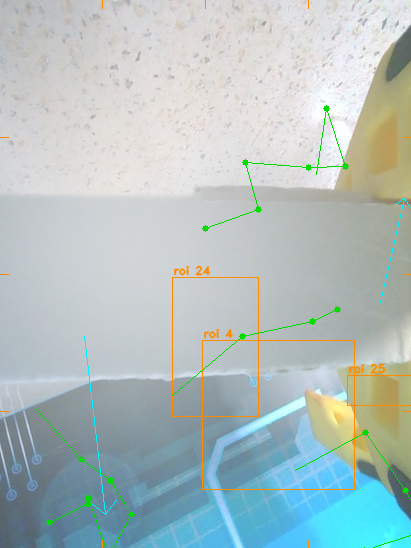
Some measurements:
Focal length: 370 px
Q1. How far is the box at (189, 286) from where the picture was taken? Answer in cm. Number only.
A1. 5.6

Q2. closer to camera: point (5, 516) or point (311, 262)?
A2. point (311, 262)

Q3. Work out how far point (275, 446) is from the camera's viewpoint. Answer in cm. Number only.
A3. 73.5

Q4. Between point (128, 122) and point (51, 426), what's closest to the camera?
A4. point (128, 122)

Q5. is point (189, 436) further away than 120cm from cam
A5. No

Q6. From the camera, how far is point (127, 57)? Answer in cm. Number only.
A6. 14.1

